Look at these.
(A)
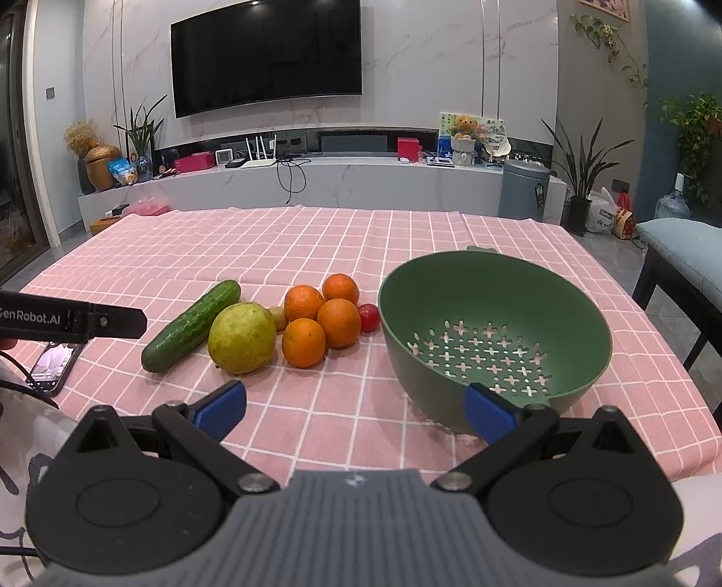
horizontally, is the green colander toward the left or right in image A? right
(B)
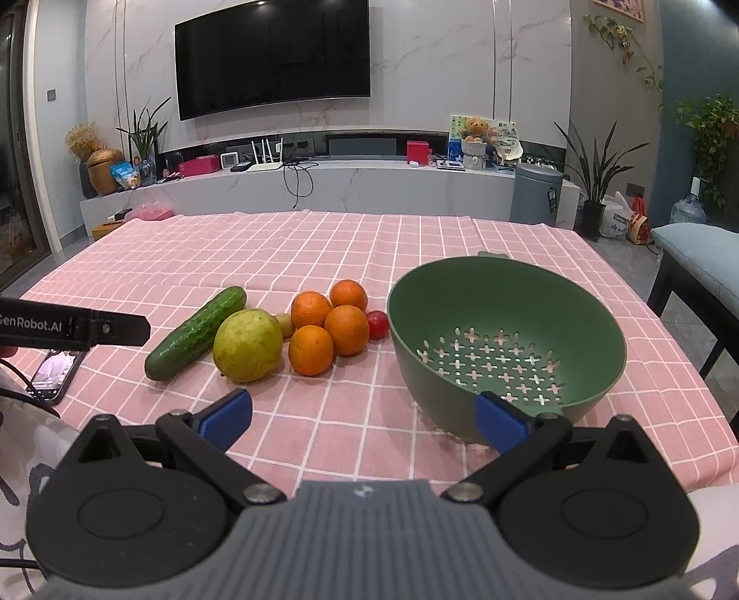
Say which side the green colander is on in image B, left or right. right
